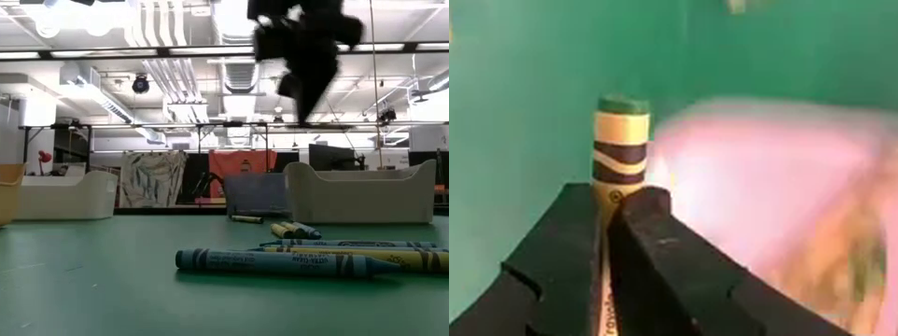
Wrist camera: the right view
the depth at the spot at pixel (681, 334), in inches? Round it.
3 in.
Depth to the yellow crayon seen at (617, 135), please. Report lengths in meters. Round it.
The camera is 0.10 m from the yellow crayon seen at (617, 135).
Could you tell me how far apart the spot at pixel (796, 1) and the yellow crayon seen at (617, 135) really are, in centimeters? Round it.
My estimate is 15 cm.
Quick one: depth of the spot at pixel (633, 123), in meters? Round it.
The depth is 0.10 m.
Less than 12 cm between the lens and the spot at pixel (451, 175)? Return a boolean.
false
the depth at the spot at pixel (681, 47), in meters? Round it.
Looks like 0.23 m.
